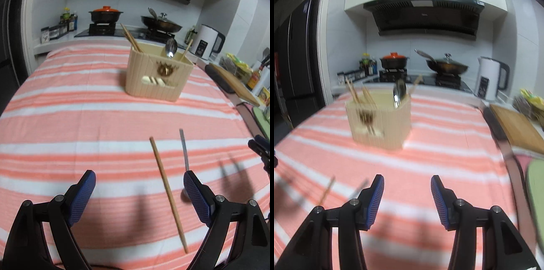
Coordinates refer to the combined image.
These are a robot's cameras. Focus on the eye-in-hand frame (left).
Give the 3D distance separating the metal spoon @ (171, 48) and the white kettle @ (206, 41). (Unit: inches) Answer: Roughly 20.6 in.
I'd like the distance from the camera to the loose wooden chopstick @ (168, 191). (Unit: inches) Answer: Roughly 7.9 in.
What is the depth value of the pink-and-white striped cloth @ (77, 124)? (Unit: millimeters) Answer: Roughly 254 mm.
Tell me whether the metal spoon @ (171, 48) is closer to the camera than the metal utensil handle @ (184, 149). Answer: No.
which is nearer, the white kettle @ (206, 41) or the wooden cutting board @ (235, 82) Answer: The wooden cutting board.
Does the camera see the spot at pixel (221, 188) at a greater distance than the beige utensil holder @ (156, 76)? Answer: No.
